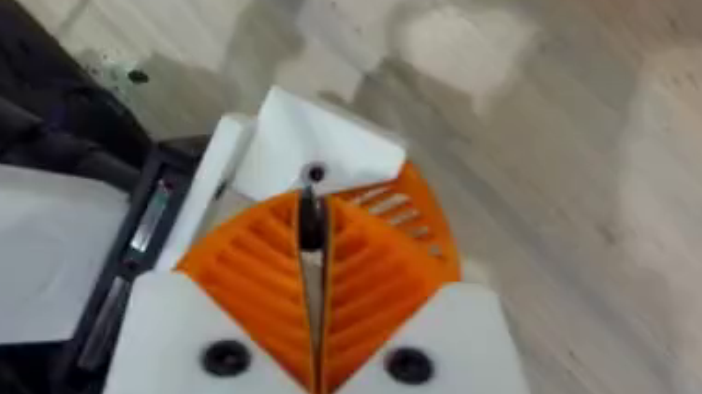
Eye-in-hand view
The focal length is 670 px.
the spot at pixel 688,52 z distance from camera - 350 millimetres
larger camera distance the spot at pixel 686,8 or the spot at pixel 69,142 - The spot at pixel 686,8
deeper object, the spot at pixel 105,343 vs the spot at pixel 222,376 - The spot at pixel 105,343
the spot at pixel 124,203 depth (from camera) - 229 millimetres
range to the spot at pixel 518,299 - 408 millimetres
